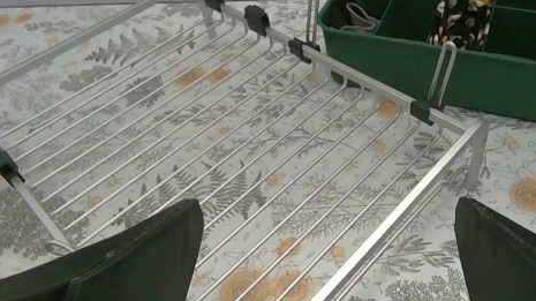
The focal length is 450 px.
the rack at x=229, y=117 horizontal side vs hand ... left
fingertip approach offset of the rack at x=229, y=117 (millimetres) ... 289
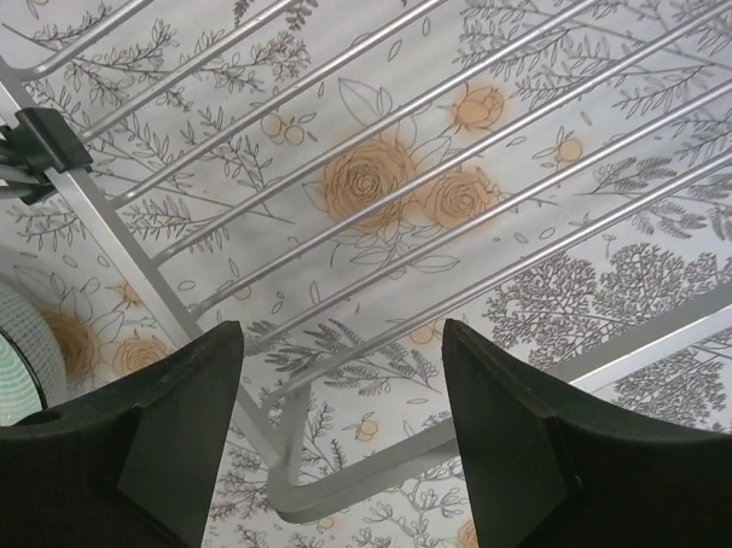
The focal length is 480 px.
the rack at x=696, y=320 horizontal side vs hand ... right
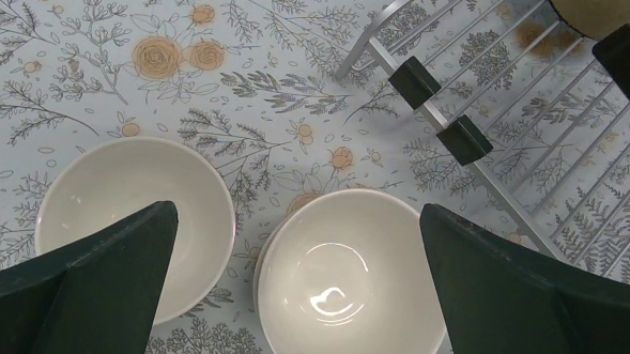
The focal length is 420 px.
the rack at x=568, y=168 horizontal side vs hand ... right
